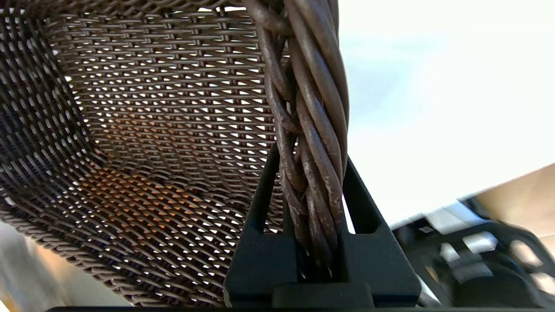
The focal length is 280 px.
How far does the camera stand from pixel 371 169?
1.334 ft

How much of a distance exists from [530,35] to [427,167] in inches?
6.84

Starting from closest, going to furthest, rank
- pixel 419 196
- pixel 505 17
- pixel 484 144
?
1. pixel 505 17
2. pixel 484 144
3. pixel 419 196

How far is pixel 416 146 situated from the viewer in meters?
0.370

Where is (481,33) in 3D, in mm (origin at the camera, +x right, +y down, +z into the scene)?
(221, -136, 302)

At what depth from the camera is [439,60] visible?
326mm

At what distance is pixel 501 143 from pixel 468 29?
0.137 meters

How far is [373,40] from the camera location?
1.140 ft

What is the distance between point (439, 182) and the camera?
14.66 inches

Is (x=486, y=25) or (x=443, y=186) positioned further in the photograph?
(x=443, y=186)

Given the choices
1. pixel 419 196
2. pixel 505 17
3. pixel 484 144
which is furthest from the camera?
pixel 419 196

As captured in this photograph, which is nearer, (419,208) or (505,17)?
(505,17)

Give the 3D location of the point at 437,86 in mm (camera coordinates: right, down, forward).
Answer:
(193, -87, 336)

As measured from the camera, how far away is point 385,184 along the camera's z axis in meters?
0.405

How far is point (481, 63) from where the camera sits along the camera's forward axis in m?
0.311

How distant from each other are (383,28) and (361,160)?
175mm

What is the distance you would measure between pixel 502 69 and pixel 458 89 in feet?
0.143

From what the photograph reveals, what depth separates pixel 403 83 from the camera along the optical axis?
351 mm

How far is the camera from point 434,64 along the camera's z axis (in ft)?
1.082

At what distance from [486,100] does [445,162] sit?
0.086 meters

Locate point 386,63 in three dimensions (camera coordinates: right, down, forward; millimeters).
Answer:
(136, -119, 351)

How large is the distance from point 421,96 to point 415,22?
0.285ft
